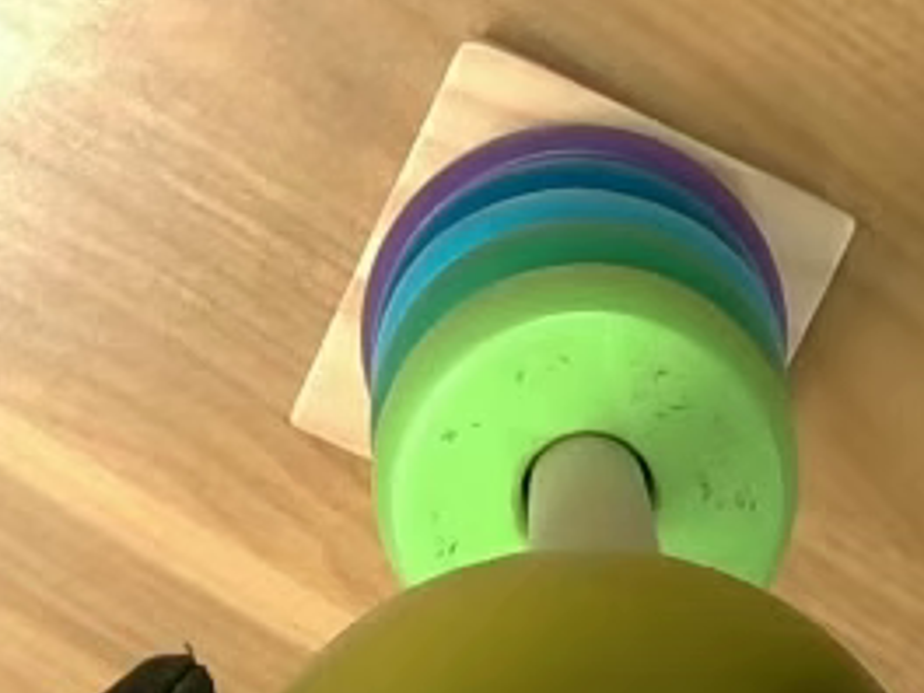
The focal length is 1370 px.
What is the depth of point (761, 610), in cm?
9.1
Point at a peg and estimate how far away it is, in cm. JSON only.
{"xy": [593, 498], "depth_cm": 15.0}
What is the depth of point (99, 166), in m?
0.27
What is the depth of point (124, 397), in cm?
28.1
